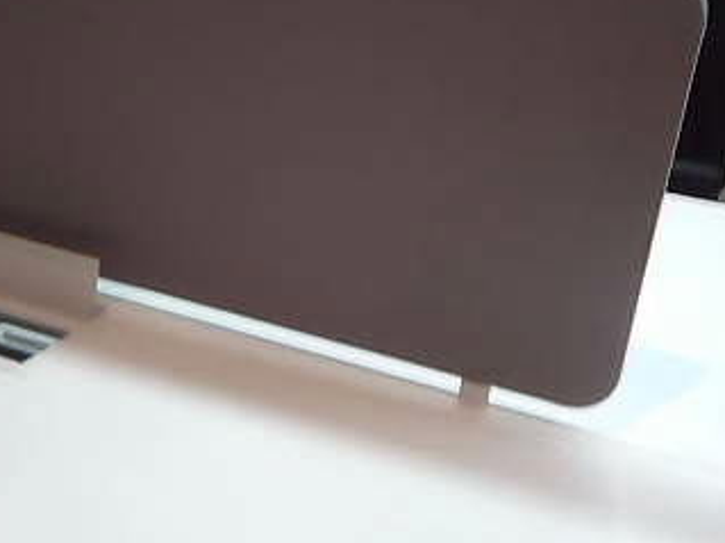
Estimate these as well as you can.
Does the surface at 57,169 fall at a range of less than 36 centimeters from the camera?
no
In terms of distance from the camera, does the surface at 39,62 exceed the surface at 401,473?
yes
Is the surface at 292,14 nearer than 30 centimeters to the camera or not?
no
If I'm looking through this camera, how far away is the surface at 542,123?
70.6 centimeters
